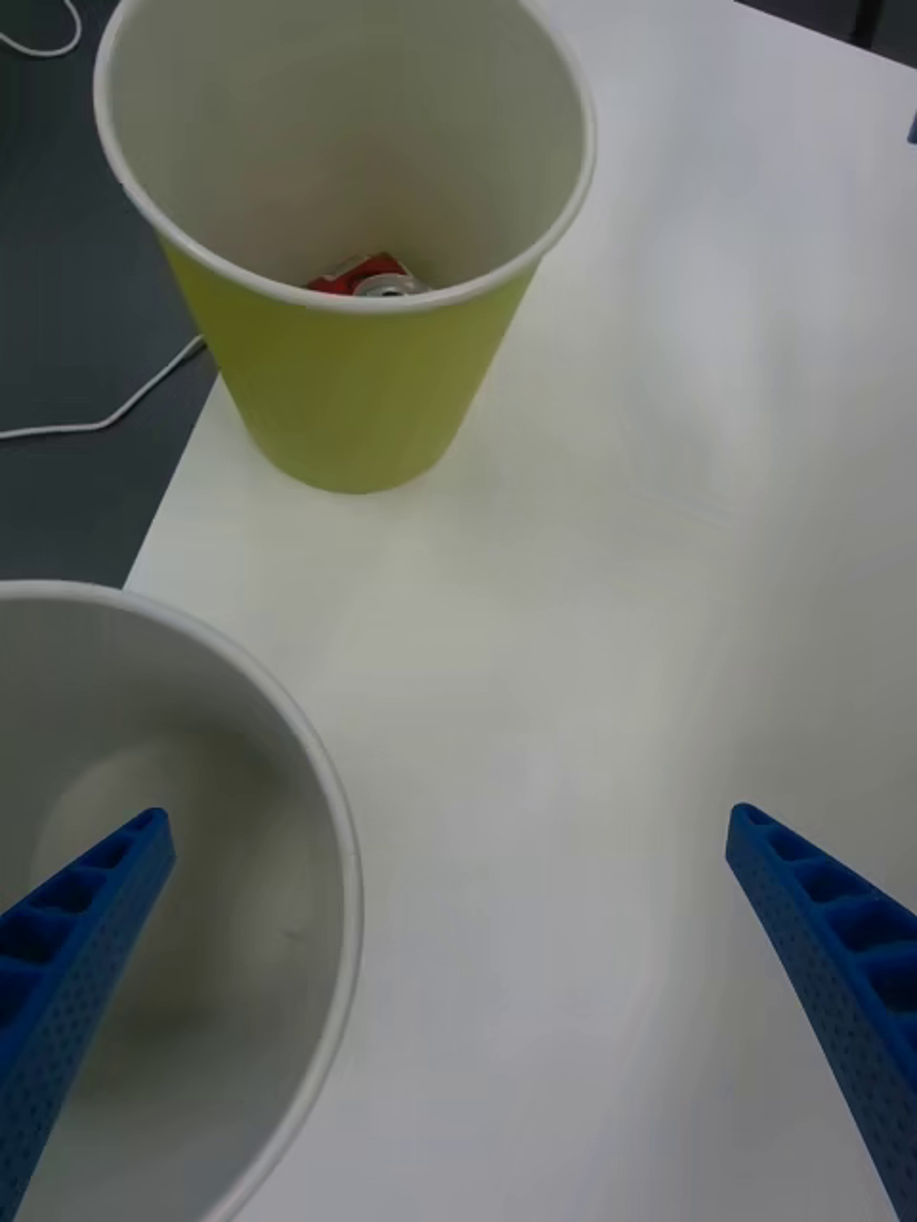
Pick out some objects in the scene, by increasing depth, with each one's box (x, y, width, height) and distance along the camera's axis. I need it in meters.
yellow-green bucket: [96, 0, 498, 493], 0.413 m
red soda can: [306, 252, 122, 46], 0.479 m
white cable: [0, 336, 204, 107], 1.376 m

